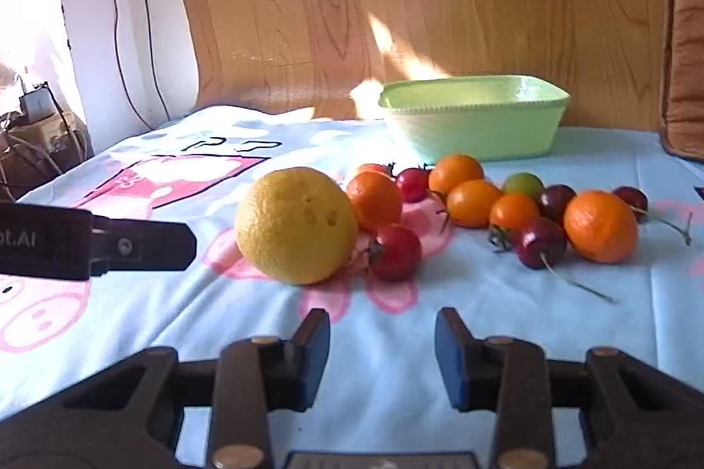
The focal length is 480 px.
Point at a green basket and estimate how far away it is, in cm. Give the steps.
Location: (490, 118)
Edge pixels: (387, 122), (562, 114)
Size in pixels = √((562 − 387)² + (122 − 114)²) = 175 px
Real size ≈ 15.2 cm
Depth = focal length × real size / size in pixels = 480 × 15.2 / 175 = 41.7 cm
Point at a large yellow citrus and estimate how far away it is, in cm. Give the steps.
Location: (296, 220)
Edge pixels: (248, 193), (348, 259)
Size in pixels = √((348 − 248)² + (259 − 193)²) = 120 px
Real size ≈ 6.4 cm
Depth = focal length × real size / size in pixels = 480 × 6.4 / 120 = 25.6 cm
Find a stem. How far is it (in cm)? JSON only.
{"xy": [565, 279], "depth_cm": 23.5}
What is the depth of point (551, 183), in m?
0.355
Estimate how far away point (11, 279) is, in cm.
30.8
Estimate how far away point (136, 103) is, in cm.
79.9
